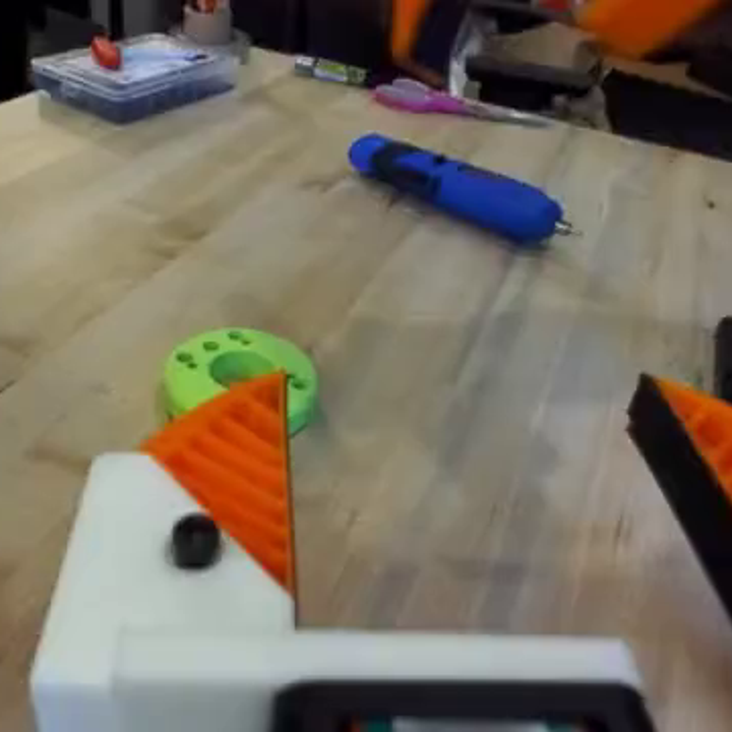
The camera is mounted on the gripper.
Estimate the actual length of the screwdriver at <495, 202>. Report lengths in mm.
Approximately 216 mm
Estimate depth: the screwdriver at <495, 202>. Report lengths in mm.
Approximately 619 mm
What's the screwdriver at <495, 202>'s width in mm?
Approximately 44 mm
Quick one: depth of the green disc at <224, 356> in mm?
Approximately 435 mm
